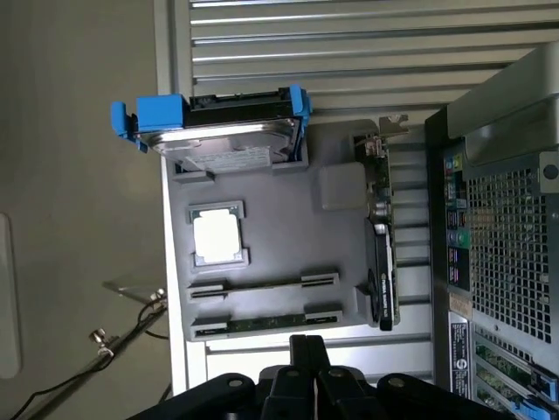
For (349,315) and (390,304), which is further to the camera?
(349,315)

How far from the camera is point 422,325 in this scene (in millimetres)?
353

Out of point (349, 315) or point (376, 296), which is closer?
point (376, 296)

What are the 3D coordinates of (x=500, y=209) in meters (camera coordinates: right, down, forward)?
(0.166, -0.003, 0.255)

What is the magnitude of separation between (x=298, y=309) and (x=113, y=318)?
3.520 feet

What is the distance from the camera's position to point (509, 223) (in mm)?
242

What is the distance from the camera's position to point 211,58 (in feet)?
1.162

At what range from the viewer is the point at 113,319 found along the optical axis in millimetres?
1193

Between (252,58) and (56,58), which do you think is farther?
(56,58)

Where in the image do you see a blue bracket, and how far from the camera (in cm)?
[162, 113], 19.3 cm

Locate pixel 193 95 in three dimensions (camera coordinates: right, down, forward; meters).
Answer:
(-0.088, -0.122, 0.353)

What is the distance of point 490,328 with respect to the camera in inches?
10.50

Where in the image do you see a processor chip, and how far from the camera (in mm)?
[217, 236], 330 mm

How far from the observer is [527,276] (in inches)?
8.87

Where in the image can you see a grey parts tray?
[340, 149]

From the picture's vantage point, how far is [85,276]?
47.13 inches

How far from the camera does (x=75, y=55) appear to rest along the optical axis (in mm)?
1216

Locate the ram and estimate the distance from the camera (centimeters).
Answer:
(266, 325), 32.9 centimeters

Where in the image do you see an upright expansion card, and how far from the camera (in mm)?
(382, 262), 271 mm

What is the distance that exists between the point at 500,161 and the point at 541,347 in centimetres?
12.8

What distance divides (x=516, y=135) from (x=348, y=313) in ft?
0.691

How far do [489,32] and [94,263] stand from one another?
4.139 ft
